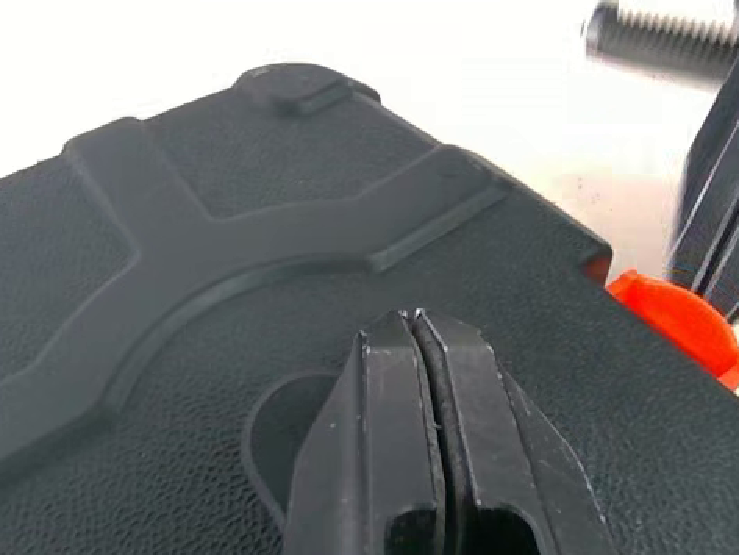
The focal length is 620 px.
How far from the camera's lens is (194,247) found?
12.8 centimetres

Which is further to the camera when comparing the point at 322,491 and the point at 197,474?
the point at 197,474

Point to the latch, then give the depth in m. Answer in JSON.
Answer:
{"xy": [683, 329], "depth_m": 0.114}

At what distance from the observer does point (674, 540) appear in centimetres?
8.6

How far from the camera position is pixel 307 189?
0.14 meters

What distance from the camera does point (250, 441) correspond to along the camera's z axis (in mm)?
96

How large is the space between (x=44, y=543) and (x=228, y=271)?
5.6 cm

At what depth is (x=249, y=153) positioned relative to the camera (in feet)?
0.50

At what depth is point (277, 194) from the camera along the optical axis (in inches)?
5.53

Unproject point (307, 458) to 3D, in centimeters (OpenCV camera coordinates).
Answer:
(-0.7, 2.0, 6.5)

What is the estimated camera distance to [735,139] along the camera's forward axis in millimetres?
127

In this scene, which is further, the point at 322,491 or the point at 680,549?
the point at 680,549

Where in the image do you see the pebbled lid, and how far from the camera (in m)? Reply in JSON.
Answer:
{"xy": [97, 438], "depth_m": 0.100}

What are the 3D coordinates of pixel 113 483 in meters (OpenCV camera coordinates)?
(-0.040, 0.032, 0.094)

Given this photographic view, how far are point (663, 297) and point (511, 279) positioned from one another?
28 mm

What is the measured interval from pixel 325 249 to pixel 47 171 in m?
0.08

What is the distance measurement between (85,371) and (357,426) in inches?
2.50

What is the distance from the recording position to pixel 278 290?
121 mm

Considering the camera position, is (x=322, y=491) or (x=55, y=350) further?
(x=55, y=350)
